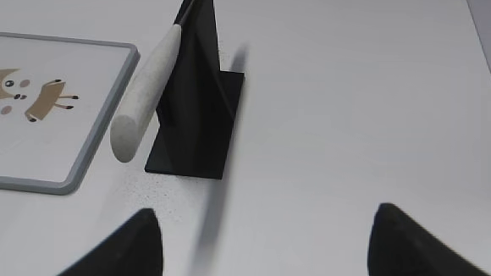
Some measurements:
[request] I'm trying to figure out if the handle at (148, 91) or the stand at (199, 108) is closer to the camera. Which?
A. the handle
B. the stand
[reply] A.
